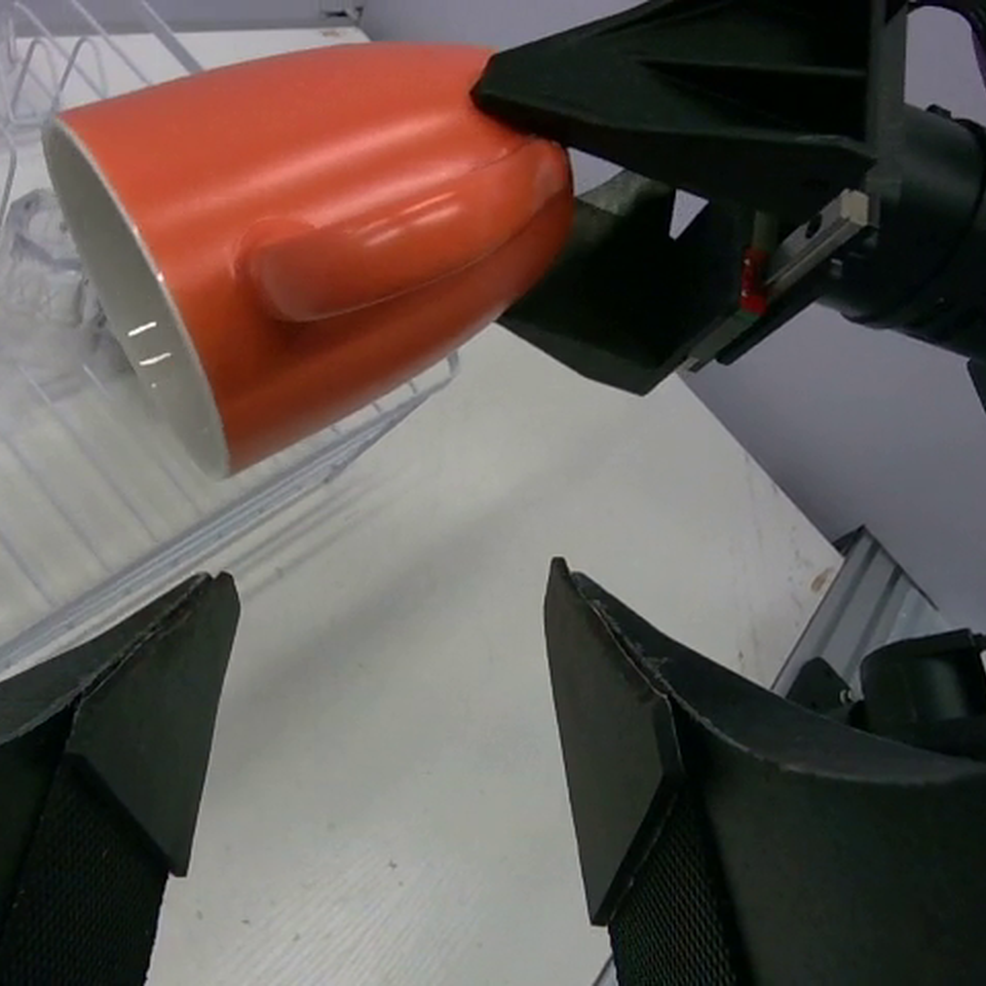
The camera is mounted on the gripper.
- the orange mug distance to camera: 143 mm
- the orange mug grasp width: 71 mm
